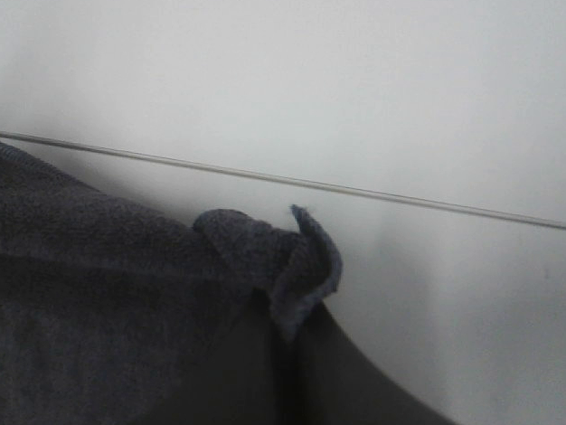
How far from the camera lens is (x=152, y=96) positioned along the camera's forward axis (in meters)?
0.226

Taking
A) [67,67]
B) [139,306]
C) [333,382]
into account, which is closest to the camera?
[333,382]

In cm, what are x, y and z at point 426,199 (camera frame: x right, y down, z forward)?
(5.7, -0.5, 18.0)

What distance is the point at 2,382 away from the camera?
189mm

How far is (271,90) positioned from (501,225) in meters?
0.115

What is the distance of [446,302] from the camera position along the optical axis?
6.60 inches

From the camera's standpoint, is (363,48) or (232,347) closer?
(232,347)

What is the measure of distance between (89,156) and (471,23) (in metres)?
0.188

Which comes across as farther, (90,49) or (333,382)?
(90,49)

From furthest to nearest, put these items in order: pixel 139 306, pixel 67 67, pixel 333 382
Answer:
pixel 67 67, pixel 139 306, pixel 333 382

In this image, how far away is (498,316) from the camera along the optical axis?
0.534ft

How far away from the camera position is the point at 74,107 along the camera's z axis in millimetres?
233

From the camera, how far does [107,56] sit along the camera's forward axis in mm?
240

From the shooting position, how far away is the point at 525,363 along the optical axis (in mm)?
157

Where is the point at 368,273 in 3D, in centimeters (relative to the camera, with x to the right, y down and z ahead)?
(3.3, 2.4, 17.6)

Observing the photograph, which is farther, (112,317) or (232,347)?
(112,317)

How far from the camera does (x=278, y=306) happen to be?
0.102 metres

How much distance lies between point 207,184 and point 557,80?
152 mm

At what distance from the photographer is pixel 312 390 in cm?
7.1

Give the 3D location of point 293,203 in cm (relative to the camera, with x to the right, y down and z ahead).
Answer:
(0.4, -0.4, 19.1)

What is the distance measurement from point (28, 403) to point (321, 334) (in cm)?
15.5

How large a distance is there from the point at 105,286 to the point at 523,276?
15.7 cm
